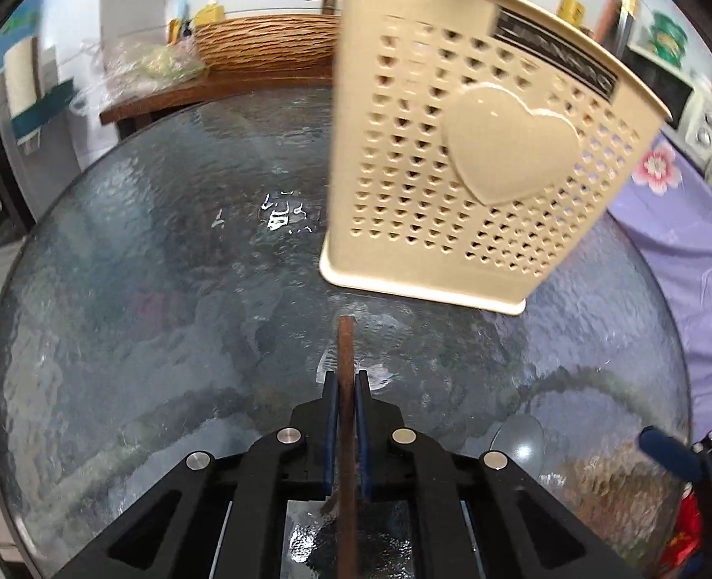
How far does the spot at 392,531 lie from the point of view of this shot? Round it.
0.09 m.

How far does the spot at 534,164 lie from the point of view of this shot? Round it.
0.09 m.

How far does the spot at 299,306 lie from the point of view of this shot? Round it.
0.16 m.

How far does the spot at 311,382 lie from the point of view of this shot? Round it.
0.13 m.

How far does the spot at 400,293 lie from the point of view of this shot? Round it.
0.16 m.

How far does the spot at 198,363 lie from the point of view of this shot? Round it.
0.13 m.

